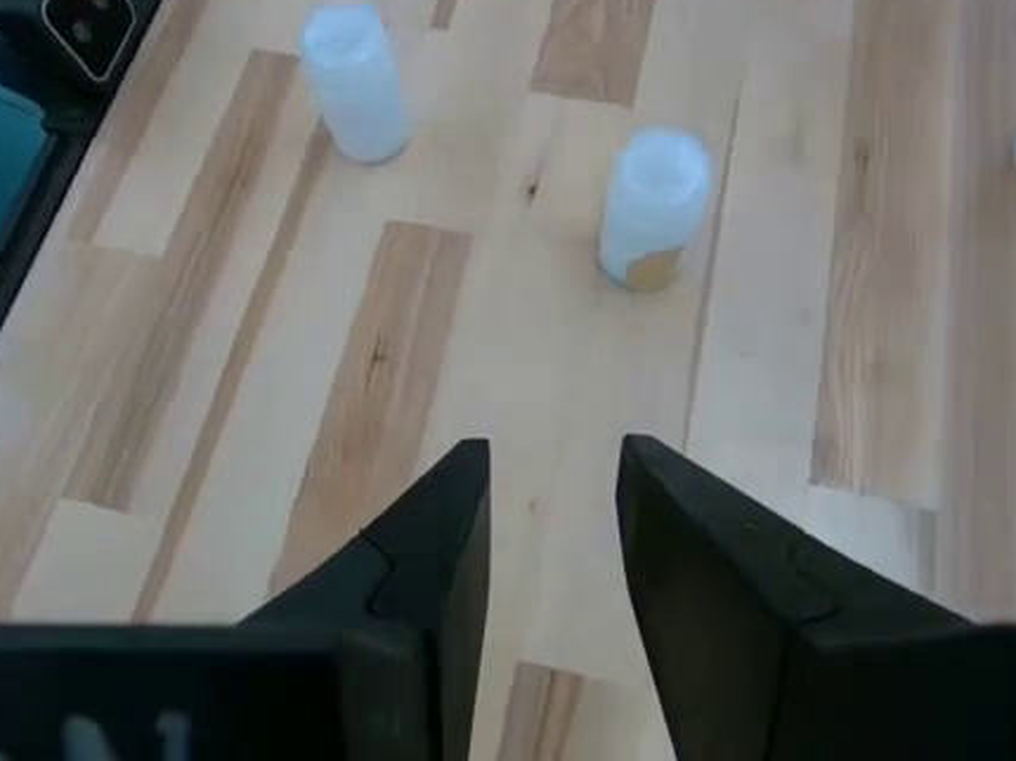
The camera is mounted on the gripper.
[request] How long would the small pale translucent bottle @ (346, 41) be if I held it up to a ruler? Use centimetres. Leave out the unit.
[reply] 6.3
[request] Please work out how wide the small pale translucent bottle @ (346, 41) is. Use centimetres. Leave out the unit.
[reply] 3.1
